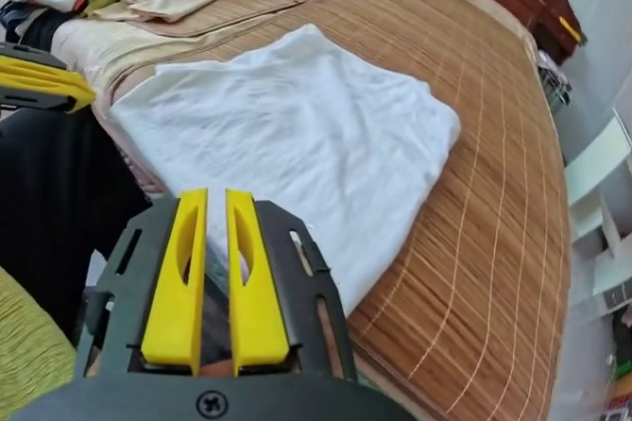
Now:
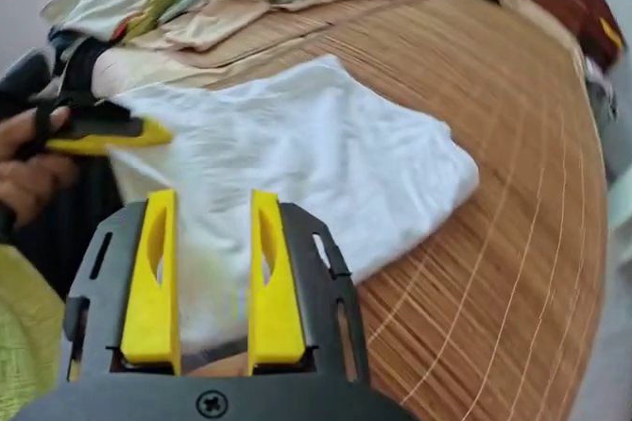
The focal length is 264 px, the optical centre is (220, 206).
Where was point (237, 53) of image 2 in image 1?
[209, 24]
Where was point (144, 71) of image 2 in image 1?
[110, 40]
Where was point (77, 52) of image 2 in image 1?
[34, 24]
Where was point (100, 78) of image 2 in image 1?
[61, 48]
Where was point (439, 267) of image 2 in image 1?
[432, 225]
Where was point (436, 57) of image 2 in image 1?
[401, 38]
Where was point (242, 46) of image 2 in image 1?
[213, 19]
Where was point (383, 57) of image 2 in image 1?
[352, 35]
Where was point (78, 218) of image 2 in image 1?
[45, 197]
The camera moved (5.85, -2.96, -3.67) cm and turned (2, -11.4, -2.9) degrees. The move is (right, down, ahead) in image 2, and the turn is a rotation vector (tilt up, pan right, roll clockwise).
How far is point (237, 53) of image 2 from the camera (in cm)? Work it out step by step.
Same point in image 1: (209, 24)
Lens distortion: too large to triangulate
Depth ~ 57.0 cm
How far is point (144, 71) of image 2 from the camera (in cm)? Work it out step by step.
Same point in image 1: (110, 40)
Lens distortion: too large to triangulate
Depth ~ 53.3 cm
